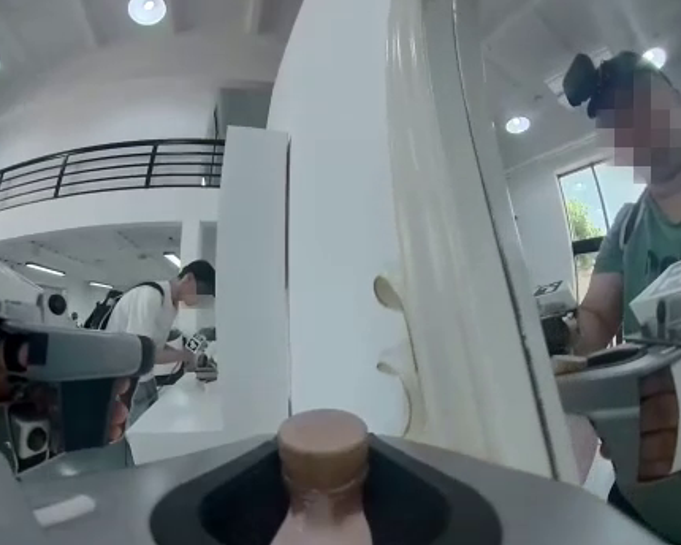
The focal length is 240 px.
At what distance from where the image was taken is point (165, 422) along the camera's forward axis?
0.62 m

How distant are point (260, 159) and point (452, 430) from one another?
0.97m

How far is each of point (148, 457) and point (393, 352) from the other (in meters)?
0.94

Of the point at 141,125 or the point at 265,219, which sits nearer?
the point at 265,219

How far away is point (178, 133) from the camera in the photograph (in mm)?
2789

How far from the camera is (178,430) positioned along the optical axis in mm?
583

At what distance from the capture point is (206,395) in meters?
0.93

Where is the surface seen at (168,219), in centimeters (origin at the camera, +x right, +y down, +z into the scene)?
(-194.8, -67.3, 240.0)

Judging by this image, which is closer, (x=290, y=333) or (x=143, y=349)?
(x=143, y=349)

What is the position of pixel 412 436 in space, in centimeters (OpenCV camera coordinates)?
(4.9, 10.5, 13.0)

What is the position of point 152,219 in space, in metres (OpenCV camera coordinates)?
(-2.140, -0.690, 2.344)

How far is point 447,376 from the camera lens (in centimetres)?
9.8

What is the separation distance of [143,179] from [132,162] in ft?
1.15

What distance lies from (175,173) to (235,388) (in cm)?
308.9

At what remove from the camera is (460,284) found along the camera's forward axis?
10.4 cm

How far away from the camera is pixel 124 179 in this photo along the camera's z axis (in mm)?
2372

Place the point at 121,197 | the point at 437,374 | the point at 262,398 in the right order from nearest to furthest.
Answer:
the point at 437,374
the point at 262,398
the point at 121,197

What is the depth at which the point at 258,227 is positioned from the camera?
2.663ft

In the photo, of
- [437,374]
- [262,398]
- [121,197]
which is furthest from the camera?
[121,197]

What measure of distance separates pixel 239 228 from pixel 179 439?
0.75m

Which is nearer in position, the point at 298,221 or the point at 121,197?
the point at 298,221

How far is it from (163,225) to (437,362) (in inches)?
127.79

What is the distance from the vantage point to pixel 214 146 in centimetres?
285.0
